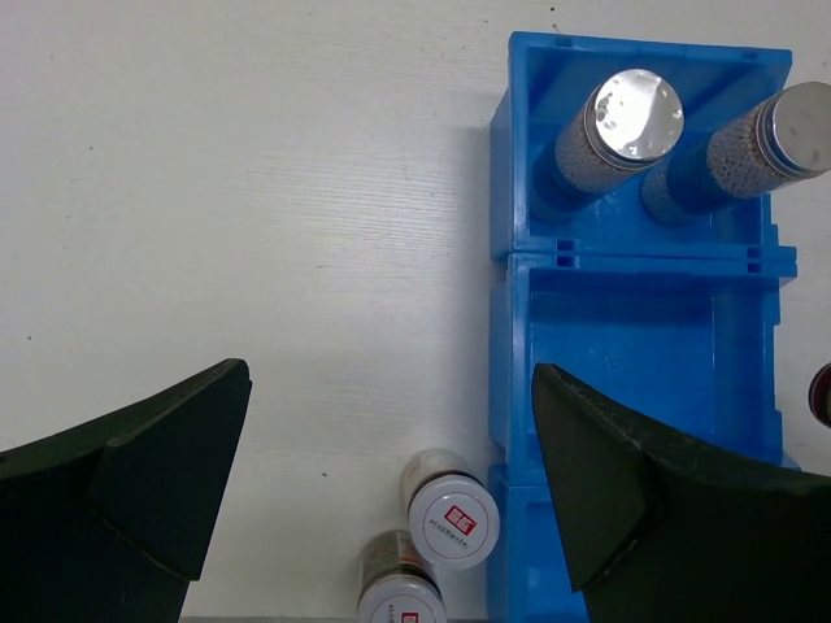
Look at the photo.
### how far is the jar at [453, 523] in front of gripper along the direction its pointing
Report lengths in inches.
About 1.0 inches

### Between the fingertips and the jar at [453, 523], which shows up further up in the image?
The fingertips

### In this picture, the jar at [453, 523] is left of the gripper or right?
Right

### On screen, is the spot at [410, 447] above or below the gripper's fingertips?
Below

